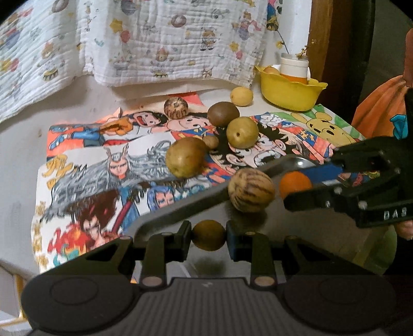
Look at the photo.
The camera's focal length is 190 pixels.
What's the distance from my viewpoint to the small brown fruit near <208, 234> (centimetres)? Depth: 13.9cm.
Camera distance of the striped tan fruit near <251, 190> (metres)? Roughly 0.193m.
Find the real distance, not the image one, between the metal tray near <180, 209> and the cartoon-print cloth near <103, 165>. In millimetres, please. That's roughly 151mm.
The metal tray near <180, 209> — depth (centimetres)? About 21.2cm.
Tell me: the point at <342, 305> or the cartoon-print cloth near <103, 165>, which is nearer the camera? Going with the point at <342, 305>.
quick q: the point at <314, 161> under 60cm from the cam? yes
